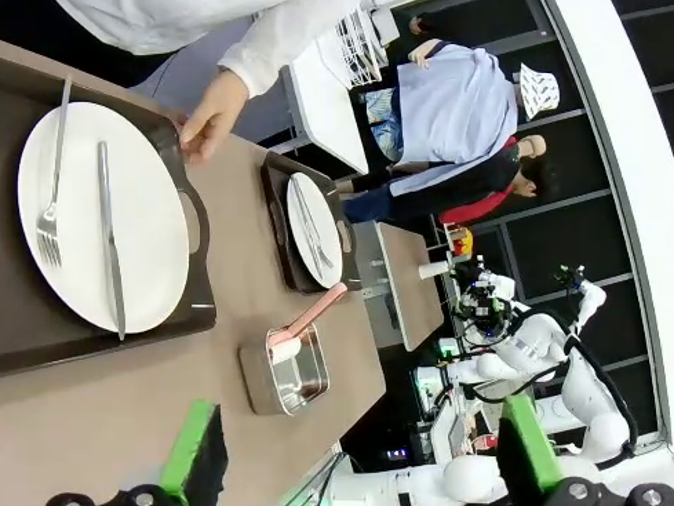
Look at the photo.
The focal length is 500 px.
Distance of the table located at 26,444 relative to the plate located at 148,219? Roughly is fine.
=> 298 mm
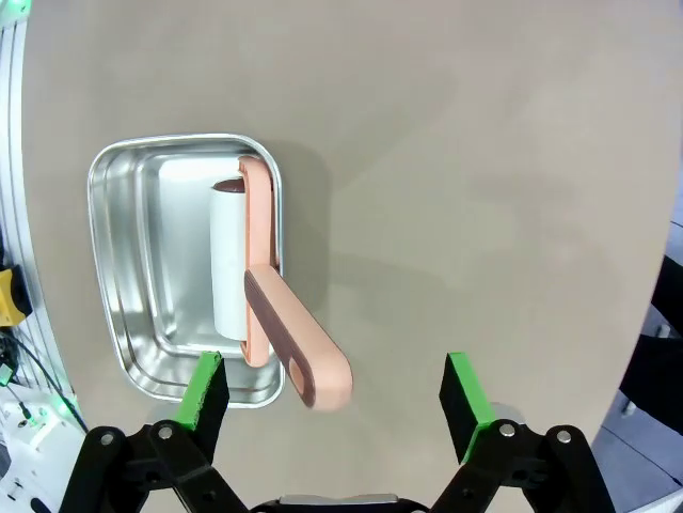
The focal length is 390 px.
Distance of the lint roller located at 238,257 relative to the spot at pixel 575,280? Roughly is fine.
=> 268 mm
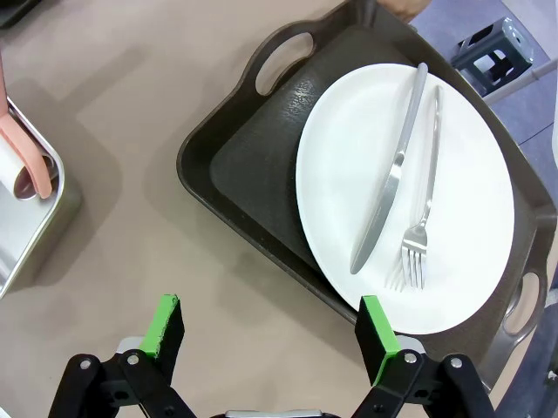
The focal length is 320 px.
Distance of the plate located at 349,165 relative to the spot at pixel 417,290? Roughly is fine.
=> 124 mm
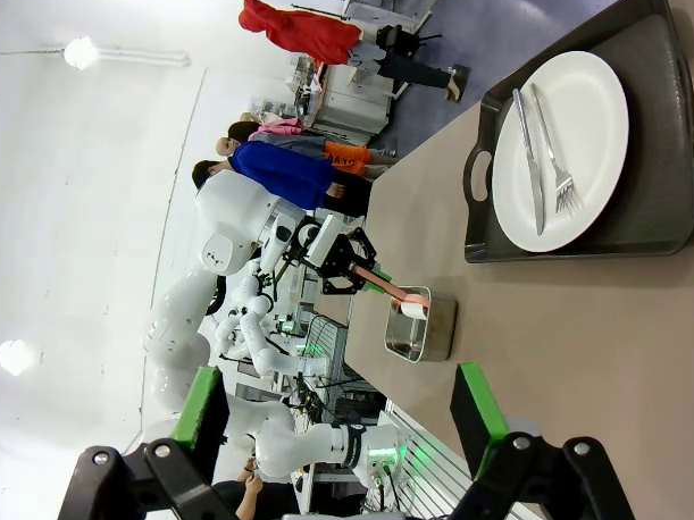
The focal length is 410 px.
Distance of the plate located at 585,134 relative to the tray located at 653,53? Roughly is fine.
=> 129 mm
